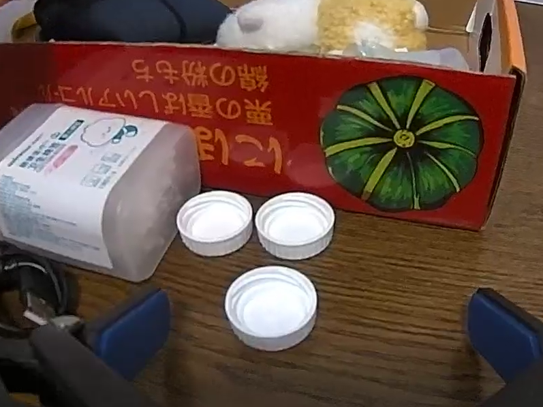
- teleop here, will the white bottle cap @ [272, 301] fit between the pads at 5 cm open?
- Yes
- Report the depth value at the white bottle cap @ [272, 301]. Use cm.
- Roughly 16.3 cm
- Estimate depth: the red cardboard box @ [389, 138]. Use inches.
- Roughly 7.2 in
